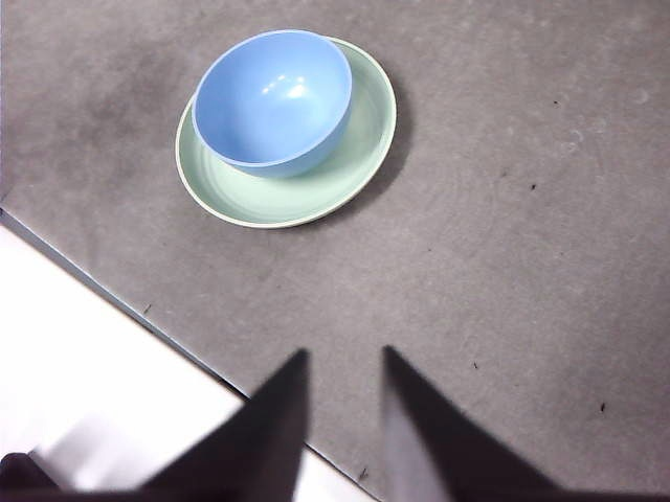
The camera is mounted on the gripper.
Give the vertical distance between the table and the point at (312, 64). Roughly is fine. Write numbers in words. Four centimetres.
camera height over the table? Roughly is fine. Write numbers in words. Thirty-five centimetres.
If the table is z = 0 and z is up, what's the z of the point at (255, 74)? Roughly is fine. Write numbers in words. Four centimetres.
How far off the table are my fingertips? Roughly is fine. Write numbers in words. Twenty-two centimetres.
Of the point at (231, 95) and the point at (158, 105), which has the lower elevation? The point at (158, 105).
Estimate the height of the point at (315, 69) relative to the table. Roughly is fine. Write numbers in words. Three centimetres.
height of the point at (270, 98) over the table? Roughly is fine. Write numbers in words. Two centimetres.
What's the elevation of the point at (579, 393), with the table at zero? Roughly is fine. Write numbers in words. Zero centimetres.
